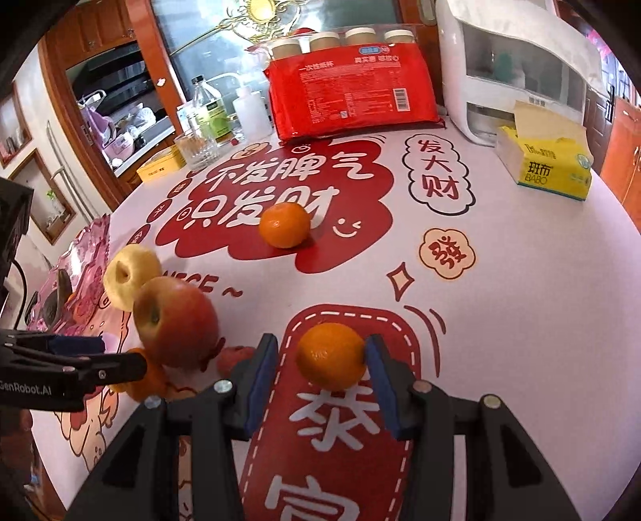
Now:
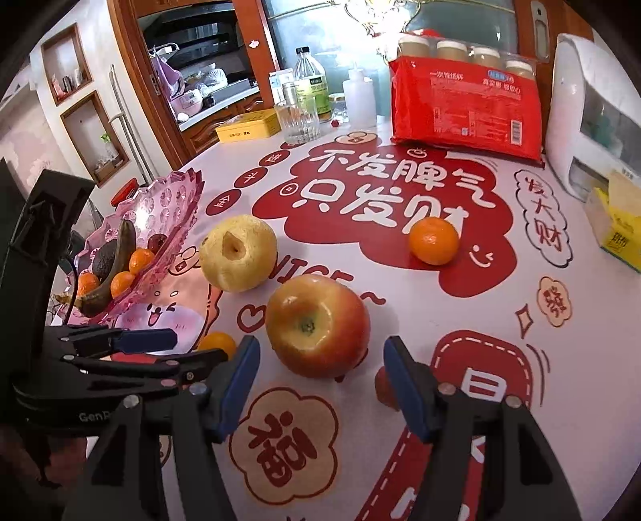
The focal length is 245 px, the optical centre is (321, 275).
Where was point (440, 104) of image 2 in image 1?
[314, 95]
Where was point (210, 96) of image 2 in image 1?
[140, 137]
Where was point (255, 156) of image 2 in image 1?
[166, 189]
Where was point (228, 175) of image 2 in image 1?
[143, 213]
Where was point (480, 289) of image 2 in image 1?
[342, 259]
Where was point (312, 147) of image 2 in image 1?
[210, 170]
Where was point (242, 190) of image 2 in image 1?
[152, 224]
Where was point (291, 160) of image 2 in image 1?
[191, 187]
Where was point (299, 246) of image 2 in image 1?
[183, 261]
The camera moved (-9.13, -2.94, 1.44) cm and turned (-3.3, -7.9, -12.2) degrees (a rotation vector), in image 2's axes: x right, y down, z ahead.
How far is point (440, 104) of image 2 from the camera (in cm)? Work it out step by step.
In image 1: (314, 95)
Lens distortion: too large to triangulate
Depth by eye ≈ 27.5 cm
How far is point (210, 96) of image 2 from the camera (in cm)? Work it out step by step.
In image 1: (140, 137)
Lens distortion: too large to triangulate
Depth by eye ≈ 109.7 cm
